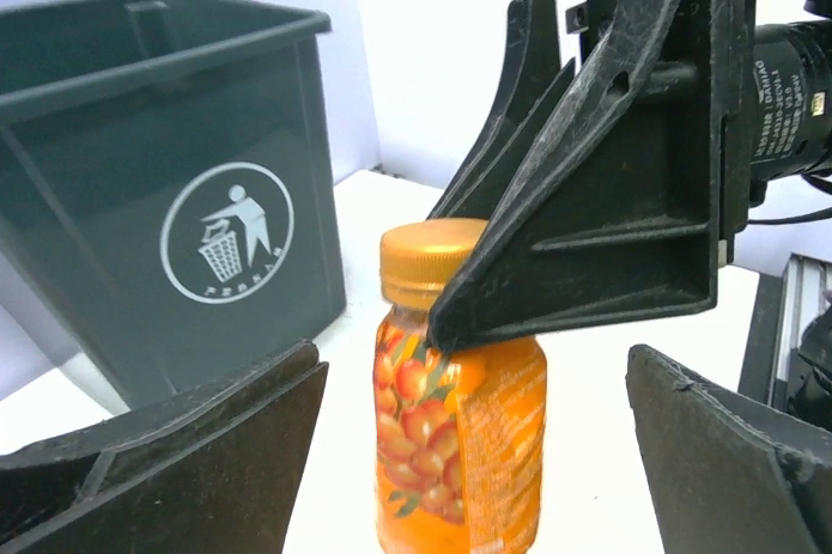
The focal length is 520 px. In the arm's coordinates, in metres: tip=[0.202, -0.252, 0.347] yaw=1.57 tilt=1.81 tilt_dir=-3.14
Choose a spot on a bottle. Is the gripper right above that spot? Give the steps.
Bottle: pixel (461, 401)
Going straight down, the gripper lands at: (471, 352)
Gap right in the image ≈ -0.002 m
Gap up in the image ≈ -0.012 m
Image right, in the arm's axes = (cos(yaw), sin(yaw)) = (cos(1.57), sin(1.57)) = (0.001, 1.000)
Image up, in the arm's axes = (-sin(yaw), cos(yaw)) = (-1.000, 0.001)
Move = gap right · image right + gap up · image up = -0.002 · (0.001, 1.000) + (-0.012) · (-1.000, 0.001) = (0.012, -0.002) m
Goal = tip + move = (0.202, -0.252) + (0.012, -0.002) = (0.214, -0.254) m
Distance to move = √(0.012² + (-0.002)²) = 0.012 m
Lined up (within 0.02 m)? 0.012 < 0.02, so yes
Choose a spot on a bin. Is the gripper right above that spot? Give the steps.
Bin: pixel (162, 220)
Going straight down, the gripper lands at: (471, 352)
Gap right in the image ≈ -0.246 m
Gap up in the image ≈ 0.233 m
Image right, in the arm's axes = (cos(yaw), sin(yaw)) = (cos(1.57), sin(1.57)) = (0.001, 1.000)
Image up, in the arm's axes = (-sin(yaw), cos(yaw)) = (-1.000, 0.001)
Move = gap right · image right + gap up · image up = -0.246 · (0.001, 1.000) + 0.233 · (-1.000, 0.001) = (-0.233, -0.246) m
Goal = tip + move = (0.202, -0.252) + (-0.233, -0.246) = (-0.031, -0.498) m
Distance to move = √((-0.233)² + (-0.246)²) = 0.339 m
Lined up (within 0.02 m)? 0.339 ≥ 0.02, so no
